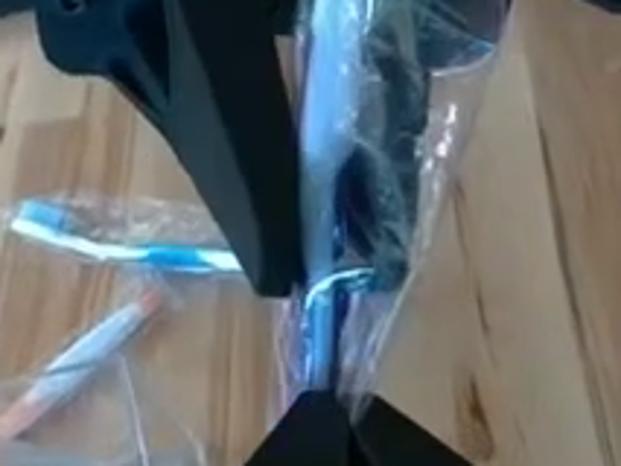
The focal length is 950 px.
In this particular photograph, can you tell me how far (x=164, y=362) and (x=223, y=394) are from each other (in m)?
0.032

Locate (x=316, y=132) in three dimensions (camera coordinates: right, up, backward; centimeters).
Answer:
(0.0, 1.1, -10.2)

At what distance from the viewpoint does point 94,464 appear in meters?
0.375

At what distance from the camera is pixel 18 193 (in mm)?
467

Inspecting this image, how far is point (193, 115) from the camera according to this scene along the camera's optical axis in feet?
0.380

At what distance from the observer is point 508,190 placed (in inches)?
15.62

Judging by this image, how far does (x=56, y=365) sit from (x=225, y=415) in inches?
3.31

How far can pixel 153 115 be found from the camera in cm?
14.4

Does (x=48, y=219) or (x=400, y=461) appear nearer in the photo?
(x=400, y=461)

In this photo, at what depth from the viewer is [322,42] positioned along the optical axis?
103 millimetres

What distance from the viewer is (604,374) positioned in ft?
1.128

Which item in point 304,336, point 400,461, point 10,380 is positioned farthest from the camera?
point 10,380

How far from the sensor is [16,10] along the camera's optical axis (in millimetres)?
543

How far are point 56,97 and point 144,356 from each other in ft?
0.570

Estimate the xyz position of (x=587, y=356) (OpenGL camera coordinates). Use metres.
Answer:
(0.100, -0.045, -0.349)

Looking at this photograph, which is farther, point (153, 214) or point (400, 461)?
point (153, 214)

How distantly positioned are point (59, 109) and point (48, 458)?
0.639ft

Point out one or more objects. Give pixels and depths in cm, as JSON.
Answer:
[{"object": "dark wrapped toothbrush", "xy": [397, 18], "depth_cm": 10.2}]
